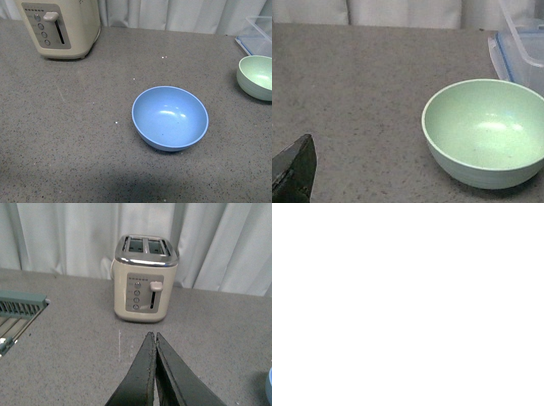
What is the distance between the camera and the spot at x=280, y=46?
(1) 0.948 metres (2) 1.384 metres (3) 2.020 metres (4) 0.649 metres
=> (4) 0.649 metres
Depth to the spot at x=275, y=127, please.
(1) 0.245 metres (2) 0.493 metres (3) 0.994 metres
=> (2) 0.493 metres
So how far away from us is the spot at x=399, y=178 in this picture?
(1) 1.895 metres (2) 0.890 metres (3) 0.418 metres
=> (3) 0.418 metres
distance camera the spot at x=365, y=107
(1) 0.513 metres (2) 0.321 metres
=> (1) 0.513 metres
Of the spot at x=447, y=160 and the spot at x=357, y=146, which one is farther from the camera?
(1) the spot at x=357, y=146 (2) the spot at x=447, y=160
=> (1) the spot at x=357, y=146
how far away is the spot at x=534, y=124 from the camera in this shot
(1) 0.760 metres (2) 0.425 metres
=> (2) 0.425 metres
